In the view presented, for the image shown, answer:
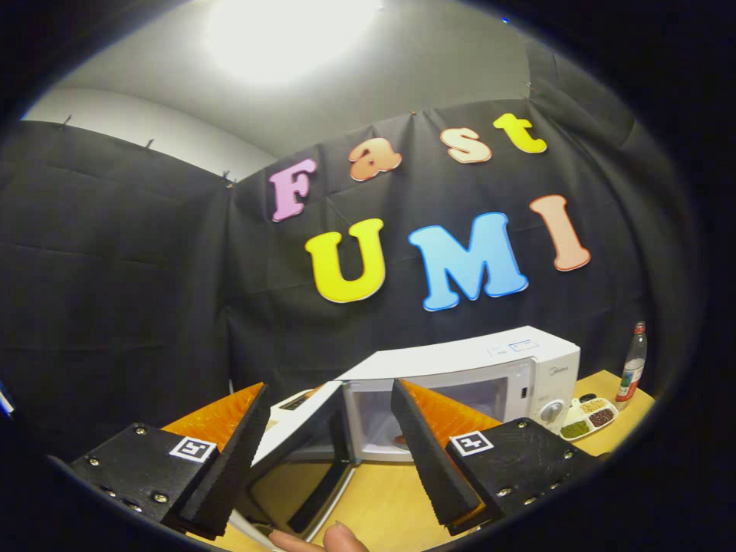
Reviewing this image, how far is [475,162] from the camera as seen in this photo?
836mm

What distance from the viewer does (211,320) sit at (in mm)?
927

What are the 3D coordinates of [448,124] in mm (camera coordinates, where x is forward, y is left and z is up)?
(911, -402, 791)

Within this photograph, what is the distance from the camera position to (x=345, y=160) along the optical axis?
3.433 ft

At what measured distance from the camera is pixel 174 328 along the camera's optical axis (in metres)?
0.763

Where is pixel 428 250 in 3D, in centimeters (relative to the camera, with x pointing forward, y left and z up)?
(82.7, -20.4, 9.9)

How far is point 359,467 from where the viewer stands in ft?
1.171

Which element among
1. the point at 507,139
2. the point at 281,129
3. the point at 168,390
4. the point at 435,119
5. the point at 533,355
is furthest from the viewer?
the point at 281,129

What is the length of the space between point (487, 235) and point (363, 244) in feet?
1.458

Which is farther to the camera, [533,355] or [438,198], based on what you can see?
[438,198]

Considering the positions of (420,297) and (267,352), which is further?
(267,352)

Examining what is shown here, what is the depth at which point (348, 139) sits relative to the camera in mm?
1081

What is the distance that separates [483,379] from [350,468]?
31.9 cm

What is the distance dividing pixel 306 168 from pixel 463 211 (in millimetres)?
781

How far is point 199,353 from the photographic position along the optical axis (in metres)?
0.827

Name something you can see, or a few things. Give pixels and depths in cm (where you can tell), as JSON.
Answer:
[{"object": "glass bottle", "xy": [633, 362]}, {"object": "white microwave", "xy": [484, 360], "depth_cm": 37.2}, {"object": "wooden table", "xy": [384, 506]}]

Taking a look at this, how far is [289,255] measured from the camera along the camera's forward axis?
1.010m

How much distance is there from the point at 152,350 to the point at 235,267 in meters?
0.606
